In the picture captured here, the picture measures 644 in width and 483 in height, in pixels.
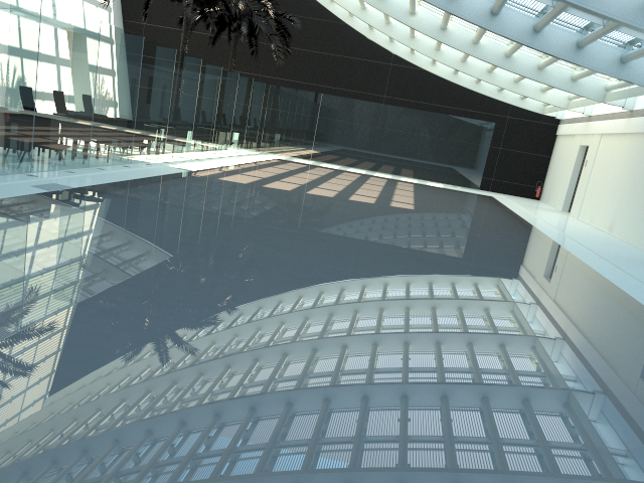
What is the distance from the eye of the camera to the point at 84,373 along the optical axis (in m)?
5.07

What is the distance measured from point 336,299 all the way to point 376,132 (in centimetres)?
2988

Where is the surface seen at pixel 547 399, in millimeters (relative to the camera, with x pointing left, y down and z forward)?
(-1643, 1138, 6423)

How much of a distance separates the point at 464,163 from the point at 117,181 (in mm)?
23521

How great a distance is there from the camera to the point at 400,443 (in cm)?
486

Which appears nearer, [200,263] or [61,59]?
[200,263]

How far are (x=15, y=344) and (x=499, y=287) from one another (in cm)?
761

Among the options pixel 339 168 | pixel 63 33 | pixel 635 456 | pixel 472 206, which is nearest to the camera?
pixel 635 456

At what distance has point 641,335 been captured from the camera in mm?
9953

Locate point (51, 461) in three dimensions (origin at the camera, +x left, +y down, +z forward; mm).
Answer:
(1199, 949, 3734)

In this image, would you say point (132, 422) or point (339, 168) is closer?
point (132, 422)

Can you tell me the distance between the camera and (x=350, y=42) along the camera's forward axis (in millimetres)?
39360

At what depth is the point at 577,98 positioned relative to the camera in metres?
31.0

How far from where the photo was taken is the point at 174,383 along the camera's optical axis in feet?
17.0

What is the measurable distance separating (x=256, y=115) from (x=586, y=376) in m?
29.9

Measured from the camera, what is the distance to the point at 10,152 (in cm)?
1426

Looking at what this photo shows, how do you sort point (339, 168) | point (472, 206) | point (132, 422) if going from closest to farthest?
point (132, 422) < point (472, 206) < point (339, 168)

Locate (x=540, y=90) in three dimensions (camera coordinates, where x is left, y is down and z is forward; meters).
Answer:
(-7.32, -4.86, 32.43)

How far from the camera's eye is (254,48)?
130ft

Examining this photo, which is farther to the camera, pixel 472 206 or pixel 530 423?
pixel 472 206

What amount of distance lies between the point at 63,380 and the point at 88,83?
1332 centimetres

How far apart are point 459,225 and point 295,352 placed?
14044 millimetres

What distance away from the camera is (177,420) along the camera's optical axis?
15.0ft
